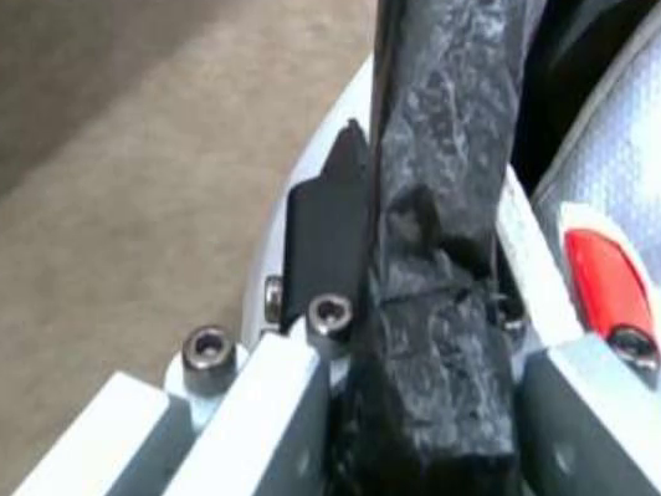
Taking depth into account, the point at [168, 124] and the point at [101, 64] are 6.6 cm apart.
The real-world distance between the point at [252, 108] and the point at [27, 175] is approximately 17.9 cm.
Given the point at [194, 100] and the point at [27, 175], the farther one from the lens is the point at [194, 100].
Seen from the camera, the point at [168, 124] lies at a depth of 48.2 cm.
